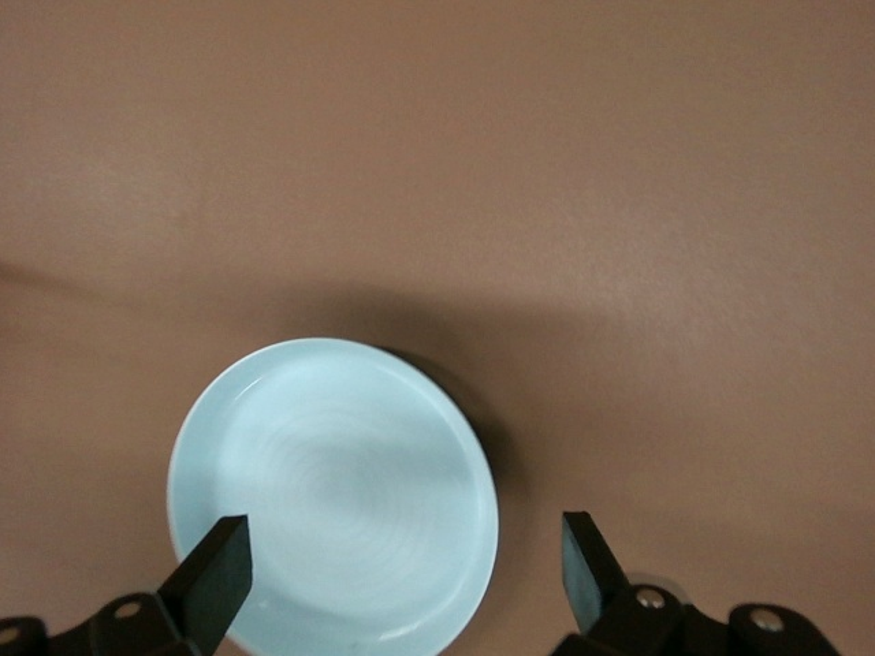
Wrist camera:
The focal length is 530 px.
1. L/R offset to the plate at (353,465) from the tips?
3.7 cm left
2. How far past the fingertips, in the pointing direction, is the plate?
Approximately 13.0 cm
